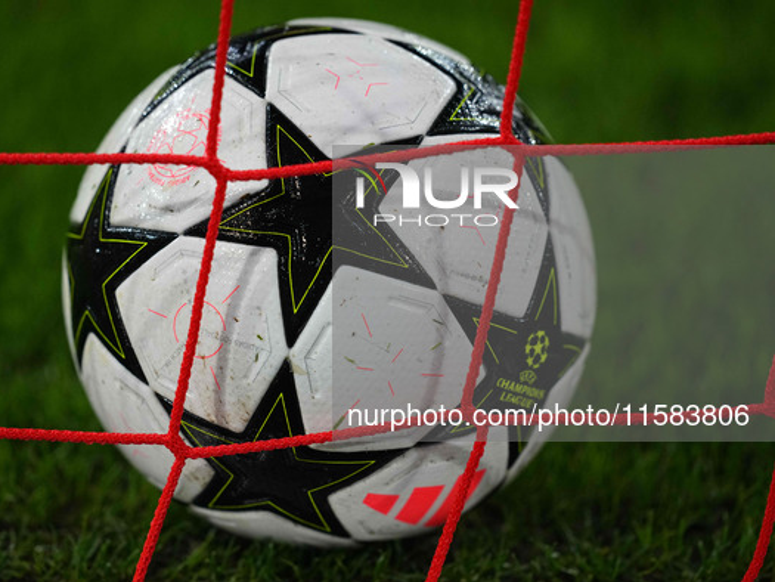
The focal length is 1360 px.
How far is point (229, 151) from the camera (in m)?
0.556
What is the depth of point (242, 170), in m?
0.550
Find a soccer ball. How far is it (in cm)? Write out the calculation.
Position in the image: (324, 281)
Opposite edges: (102, 148), (545, 432)
Span in pixels = √((545 - 102)² + (432 - 148)²) = 526 px
True span ≈ 21.8 cm
Depth = focal length × true span / span in pixels = 1360 × 21.8 / 526 = 56.4 cm
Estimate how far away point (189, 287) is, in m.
0.553
